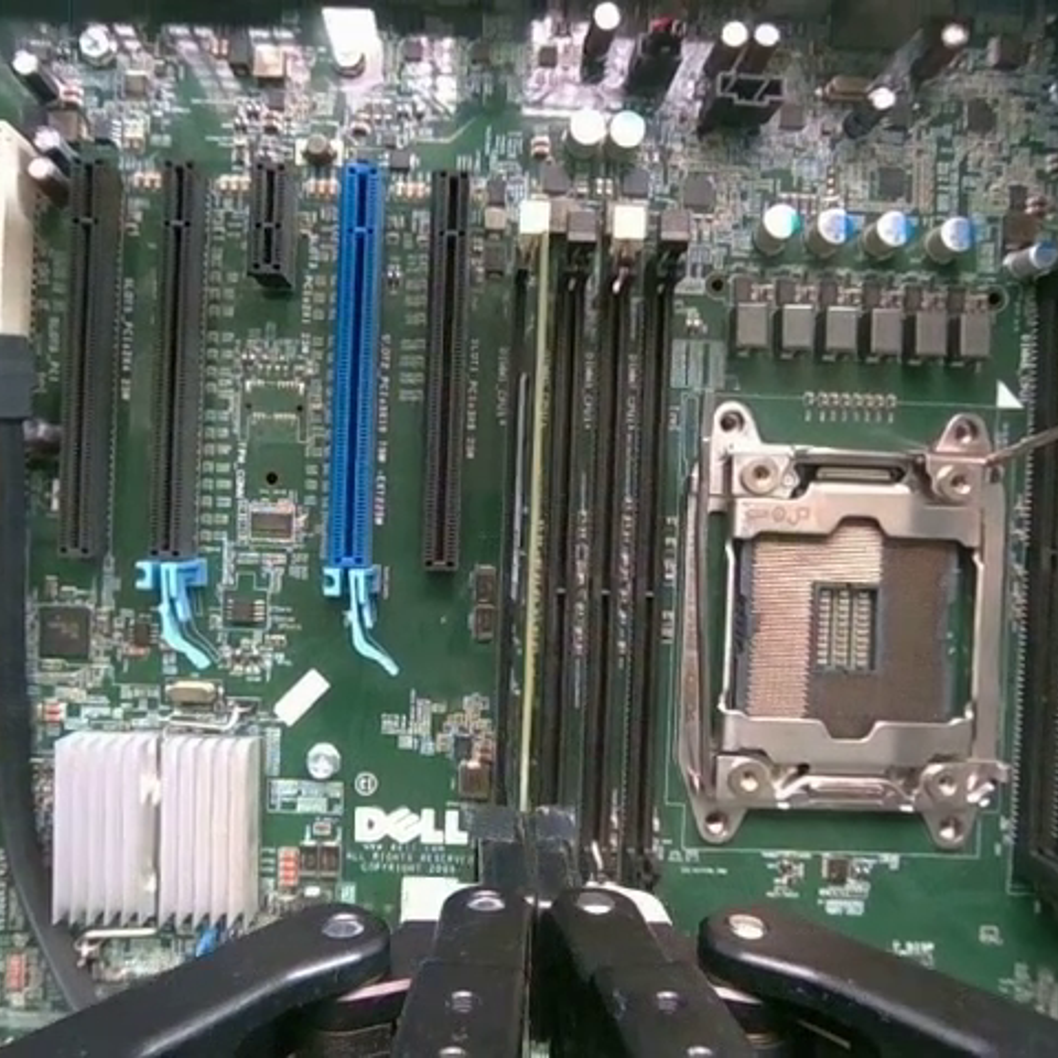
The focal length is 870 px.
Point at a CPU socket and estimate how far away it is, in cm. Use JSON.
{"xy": [843, 673], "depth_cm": 20.1}
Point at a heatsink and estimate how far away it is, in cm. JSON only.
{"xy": [157, 821], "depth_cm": 19.4}
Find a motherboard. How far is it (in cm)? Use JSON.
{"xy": [662, 243], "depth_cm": 18.5}
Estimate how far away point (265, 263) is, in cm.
19.4
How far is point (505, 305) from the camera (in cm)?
20.2
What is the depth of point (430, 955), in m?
0.096
